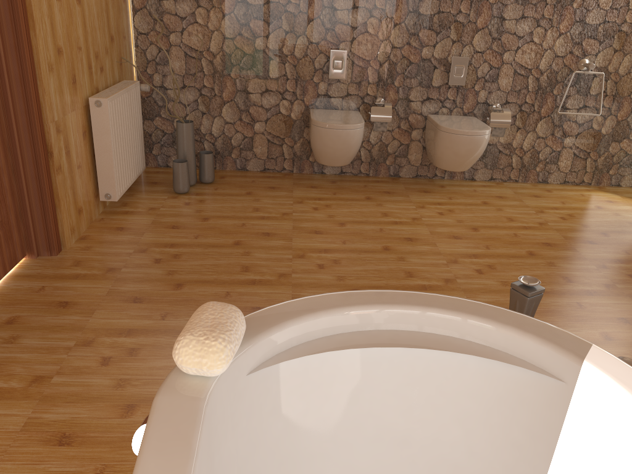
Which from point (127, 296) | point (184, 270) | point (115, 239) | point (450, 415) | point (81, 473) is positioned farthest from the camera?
point (115, 239)

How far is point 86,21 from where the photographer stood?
2.99 meters

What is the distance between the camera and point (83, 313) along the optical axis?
231cm

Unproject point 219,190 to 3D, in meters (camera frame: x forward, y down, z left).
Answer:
(3.82, -0.33, 0.67)

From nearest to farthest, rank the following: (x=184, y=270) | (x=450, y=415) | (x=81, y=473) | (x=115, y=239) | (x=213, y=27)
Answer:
(x=450, y=415) → (x=81, y=473) → (x=184, y=270) → (x=115, y=239) → (x=213, y=27)

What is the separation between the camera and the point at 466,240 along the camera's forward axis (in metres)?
3.25

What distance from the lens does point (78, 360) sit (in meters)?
2.02

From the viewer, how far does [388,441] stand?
4.01 ft

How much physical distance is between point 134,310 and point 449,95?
2809mm

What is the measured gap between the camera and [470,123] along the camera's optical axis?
3864 mm

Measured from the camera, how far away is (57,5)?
261 cm

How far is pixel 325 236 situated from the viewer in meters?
3.19

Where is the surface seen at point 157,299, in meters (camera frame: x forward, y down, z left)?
(2.45, 0.28, 0.71)

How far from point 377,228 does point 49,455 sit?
2194 millimetres

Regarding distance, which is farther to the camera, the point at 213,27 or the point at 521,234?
the point at 213,27

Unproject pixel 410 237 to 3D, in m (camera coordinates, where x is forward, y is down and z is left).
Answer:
(3.23, 0.01, -0.56)

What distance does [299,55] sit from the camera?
390 cm

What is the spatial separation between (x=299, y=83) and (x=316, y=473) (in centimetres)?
324

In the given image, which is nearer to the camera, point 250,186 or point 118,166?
point 118,166

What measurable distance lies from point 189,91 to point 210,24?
49cm

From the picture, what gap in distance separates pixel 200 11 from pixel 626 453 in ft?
12.1

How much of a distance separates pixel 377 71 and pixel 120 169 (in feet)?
6.34

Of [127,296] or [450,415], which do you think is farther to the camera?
[127,296]
